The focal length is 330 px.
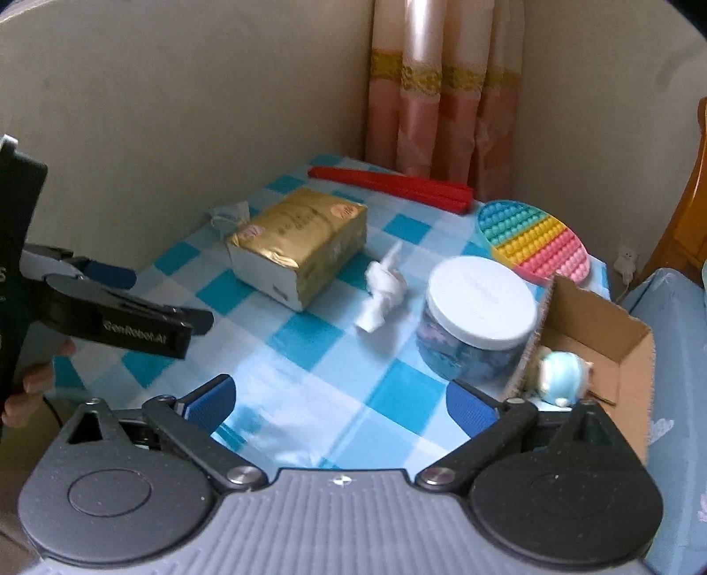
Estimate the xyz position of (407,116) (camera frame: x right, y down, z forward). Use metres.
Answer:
(0.125, -0.363, 0.558)

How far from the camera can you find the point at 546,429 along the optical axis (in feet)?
0.252

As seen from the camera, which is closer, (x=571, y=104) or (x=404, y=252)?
(x=404, y=252)

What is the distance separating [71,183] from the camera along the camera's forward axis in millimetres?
251

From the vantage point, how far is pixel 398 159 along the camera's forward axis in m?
0.641

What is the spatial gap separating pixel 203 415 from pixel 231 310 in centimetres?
25.8

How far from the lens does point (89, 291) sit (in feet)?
0.449

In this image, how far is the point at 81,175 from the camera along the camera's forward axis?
25.7 centimetres

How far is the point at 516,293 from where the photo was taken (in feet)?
0.879

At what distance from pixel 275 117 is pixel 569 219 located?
1100mm

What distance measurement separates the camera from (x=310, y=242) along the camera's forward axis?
0.325 m

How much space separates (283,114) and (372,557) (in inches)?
23.07

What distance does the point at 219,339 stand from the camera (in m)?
0.319

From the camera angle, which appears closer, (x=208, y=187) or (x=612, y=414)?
(x=612, y=414)

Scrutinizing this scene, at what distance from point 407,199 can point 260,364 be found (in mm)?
361

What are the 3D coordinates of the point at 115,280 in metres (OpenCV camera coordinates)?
(-0.202, -0.021, 0.241)

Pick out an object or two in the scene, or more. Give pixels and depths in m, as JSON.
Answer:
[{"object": "pale-blue plush", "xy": [561, 372], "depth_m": 0.225}]

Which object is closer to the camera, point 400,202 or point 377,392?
point 377,392
